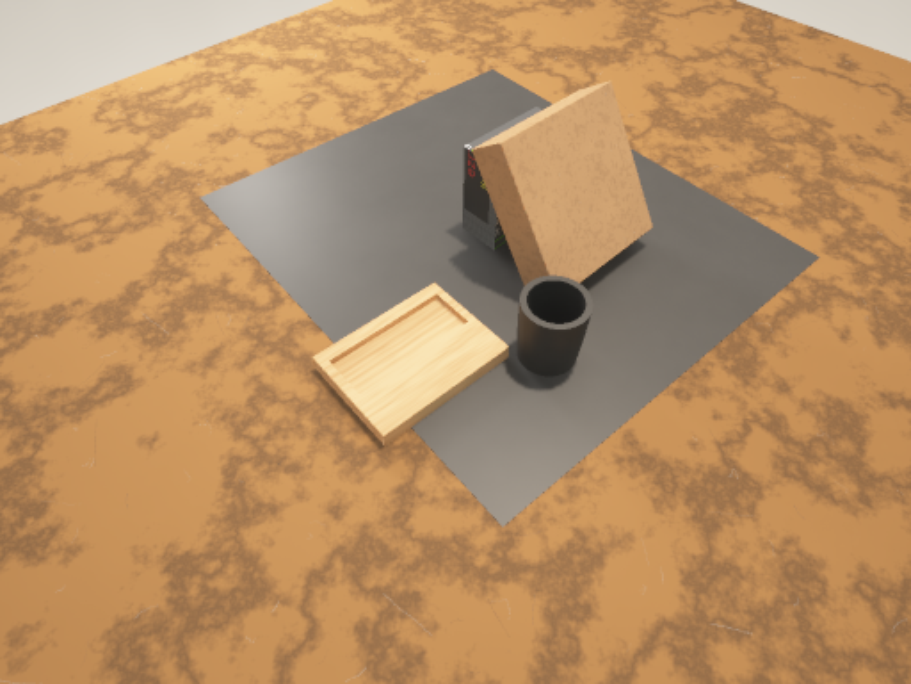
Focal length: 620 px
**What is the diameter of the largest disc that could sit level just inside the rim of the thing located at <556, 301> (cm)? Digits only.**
4

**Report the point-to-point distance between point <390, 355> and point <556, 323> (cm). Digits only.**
11

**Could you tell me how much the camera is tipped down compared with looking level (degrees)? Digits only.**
51

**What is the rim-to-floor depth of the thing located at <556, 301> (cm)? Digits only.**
5

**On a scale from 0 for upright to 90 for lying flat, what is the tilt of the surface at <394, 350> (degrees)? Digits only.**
90

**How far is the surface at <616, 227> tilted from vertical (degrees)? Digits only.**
34

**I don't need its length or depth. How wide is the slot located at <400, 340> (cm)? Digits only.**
3

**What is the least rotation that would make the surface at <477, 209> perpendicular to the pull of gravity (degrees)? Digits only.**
90

